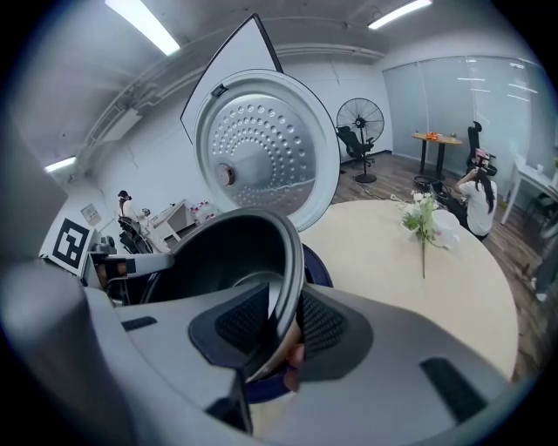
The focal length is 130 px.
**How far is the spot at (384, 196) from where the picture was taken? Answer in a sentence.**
It's 1.67 meters away.

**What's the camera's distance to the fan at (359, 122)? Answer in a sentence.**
Its depth is about 1.67 meters.

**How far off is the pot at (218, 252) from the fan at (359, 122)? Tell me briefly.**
Best guess: 2.57 meters.

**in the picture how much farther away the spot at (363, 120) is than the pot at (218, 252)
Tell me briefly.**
Close to 1.44 meters.

